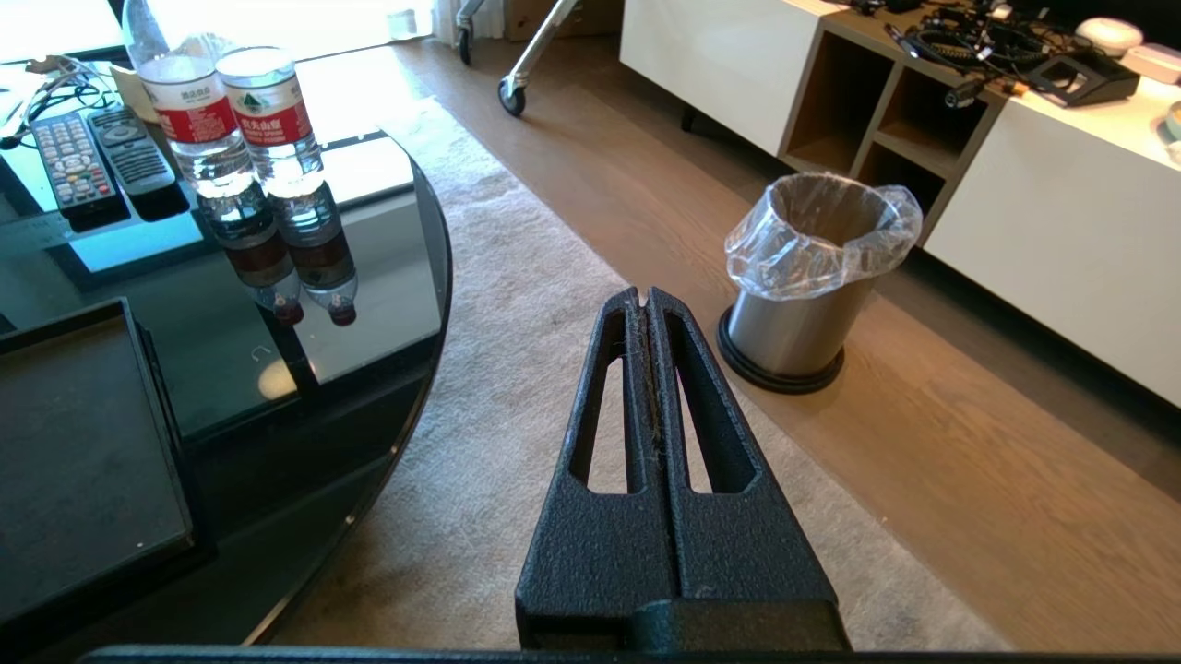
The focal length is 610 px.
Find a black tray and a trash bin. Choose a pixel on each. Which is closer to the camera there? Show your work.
Black tray: pixel (73, 451), depth ~ 40.4 cm
Trash bin: pixel (803, 277), depth ~ 82.3 cm
Comparison: 40.4 < 82.3
Closer to the camera: black tray
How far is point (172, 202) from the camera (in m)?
0.606
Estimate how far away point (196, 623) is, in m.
0.338
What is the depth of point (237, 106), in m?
0.544
